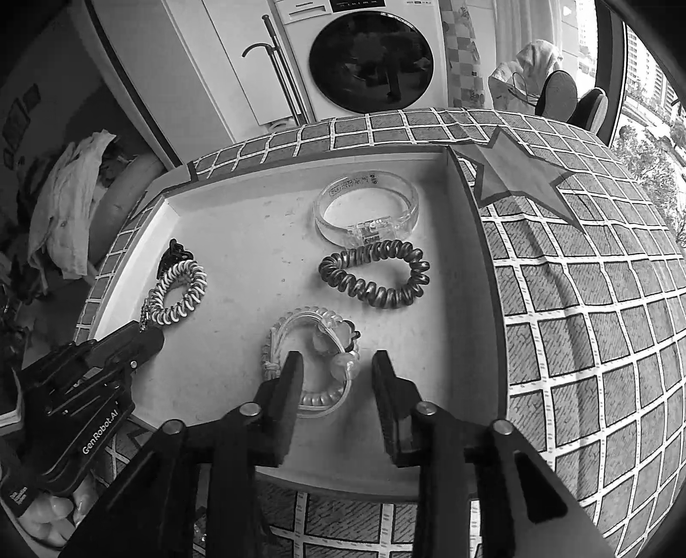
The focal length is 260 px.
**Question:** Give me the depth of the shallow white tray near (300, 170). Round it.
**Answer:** Estimated at 8in.

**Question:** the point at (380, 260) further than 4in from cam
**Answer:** yes

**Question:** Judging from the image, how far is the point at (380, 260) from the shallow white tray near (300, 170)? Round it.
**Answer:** Estimated: 4in.

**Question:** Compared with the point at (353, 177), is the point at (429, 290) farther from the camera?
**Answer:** no

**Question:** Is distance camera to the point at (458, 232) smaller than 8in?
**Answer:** yes

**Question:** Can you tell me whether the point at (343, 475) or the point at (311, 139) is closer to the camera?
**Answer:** I'd say the point at (343, 475).

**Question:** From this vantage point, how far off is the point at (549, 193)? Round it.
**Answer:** 6in from the camera.

